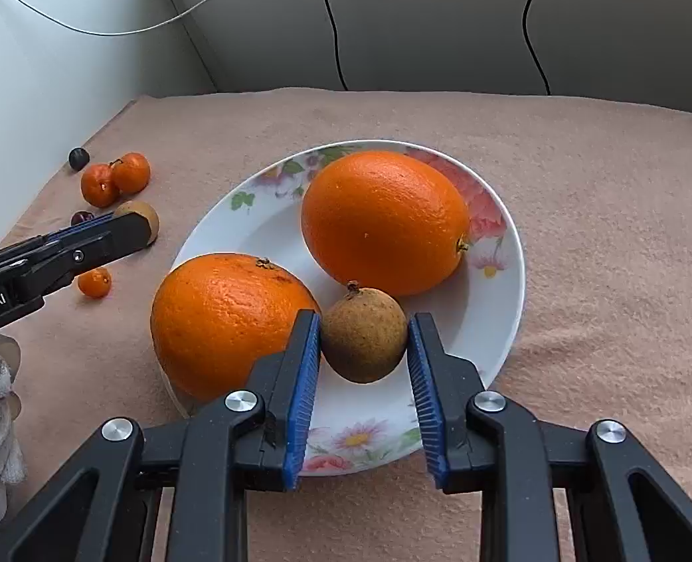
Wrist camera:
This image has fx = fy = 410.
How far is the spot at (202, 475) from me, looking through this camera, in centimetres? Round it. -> Around 6 centimetres.
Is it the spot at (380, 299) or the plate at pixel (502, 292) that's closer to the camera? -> The nearer one is the spot at (380, 299).
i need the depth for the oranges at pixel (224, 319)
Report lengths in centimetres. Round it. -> It's about 14 centimetres away.
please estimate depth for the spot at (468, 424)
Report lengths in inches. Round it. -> It's 3 inches away.
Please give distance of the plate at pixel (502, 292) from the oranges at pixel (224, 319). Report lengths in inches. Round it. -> About 4 inches apart.
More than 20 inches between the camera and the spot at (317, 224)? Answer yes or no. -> no
